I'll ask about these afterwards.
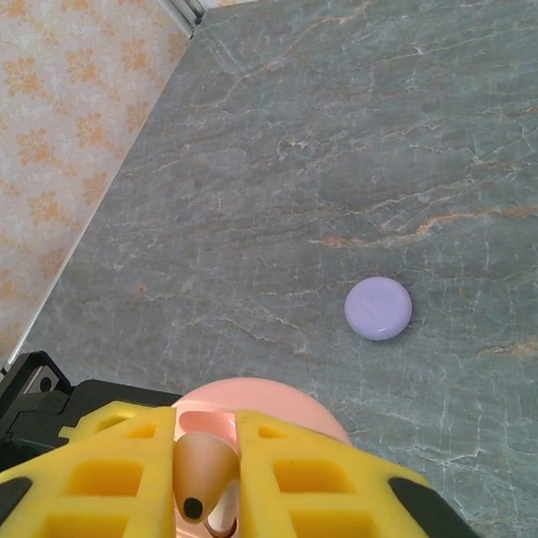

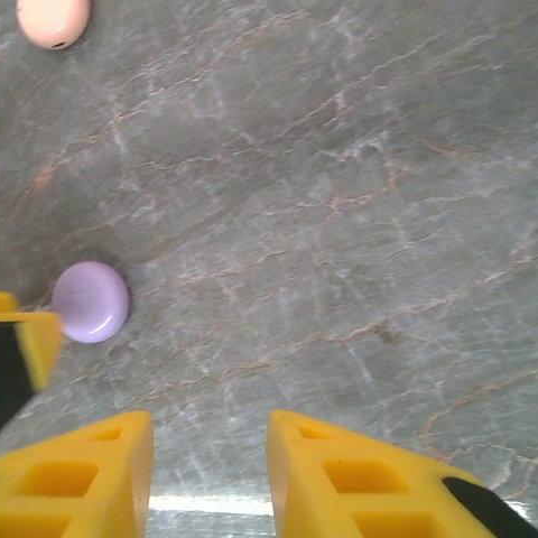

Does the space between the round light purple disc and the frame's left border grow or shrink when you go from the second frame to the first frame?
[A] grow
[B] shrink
A
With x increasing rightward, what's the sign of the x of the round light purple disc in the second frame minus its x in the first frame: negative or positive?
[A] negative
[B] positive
A
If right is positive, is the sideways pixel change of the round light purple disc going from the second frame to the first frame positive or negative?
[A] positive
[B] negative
A
